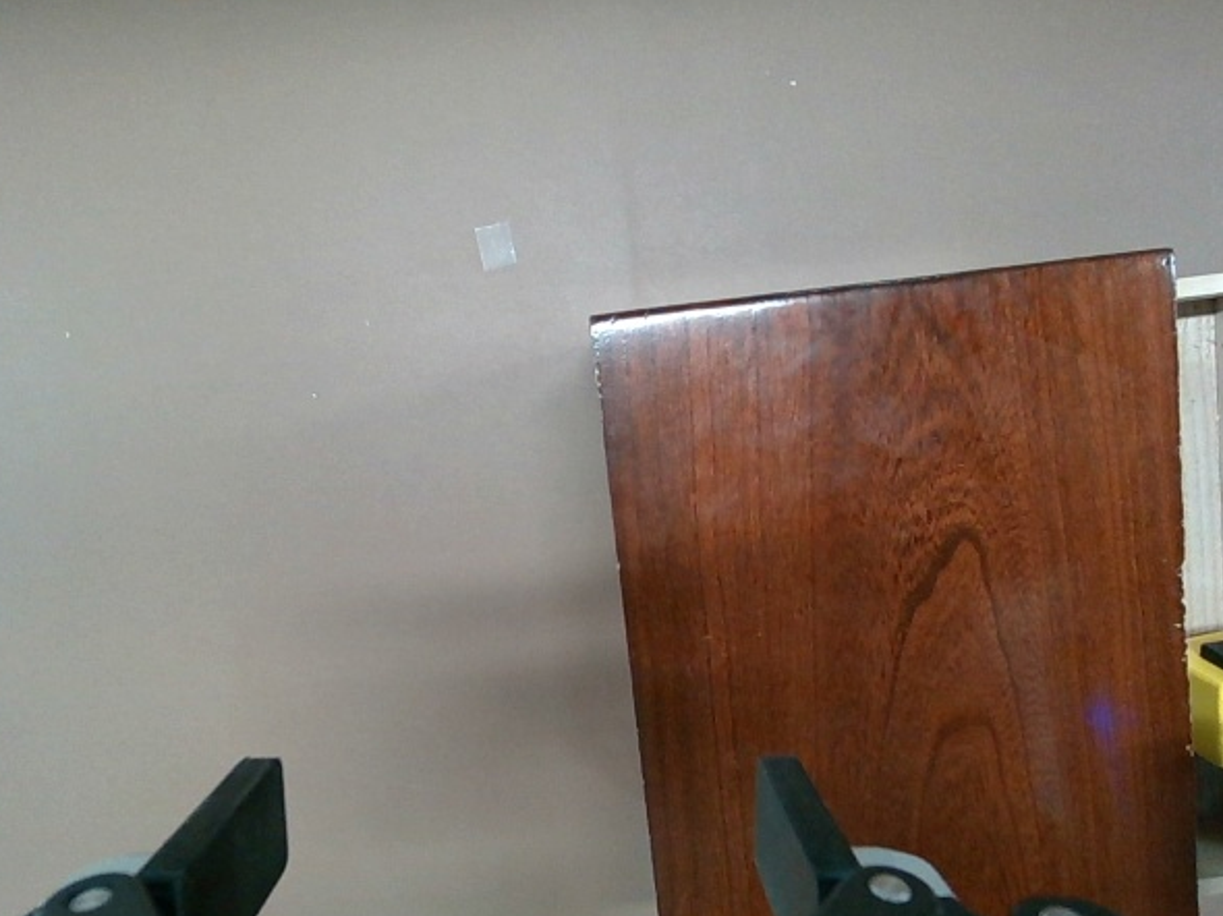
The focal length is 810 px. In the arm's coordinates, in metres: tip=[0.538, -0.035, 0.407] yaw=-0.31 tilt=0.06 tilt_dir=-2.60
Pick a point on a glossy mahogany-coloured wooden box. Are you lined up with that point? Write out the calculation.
Glossy mahogany-coloured wooden box: at (894, 496)
Spot straight below the gripper: (582, 492)
Offset right in the image ≈ 0.147 m
Offset up in the image ≈ 0.027 m
Image right, in the arm's axes = (cos(yaw), sin(yaw)) = (cos(-0.31), sin(-0.31)) = (0.952, -0.305)
Image up, in the arm's axes = (-sin(yaw), cos(yaw)) = (0.305, 0.952)
Move = offset right × image right + offset up × image up = 0.147 × (0.952, -0.305) + 0.027 × (0.305, 0.952) = (0.148, -0.019) m
New position = tip + move = (0.538, -0.035) + (0.148, -0.019) = (0.686, -0.054) m
Length of the move = √(0.148² + (-0.019)²) = 0.149 m
Lined up (within 0.02 m)? 0.149 ≥ 0.02, so no
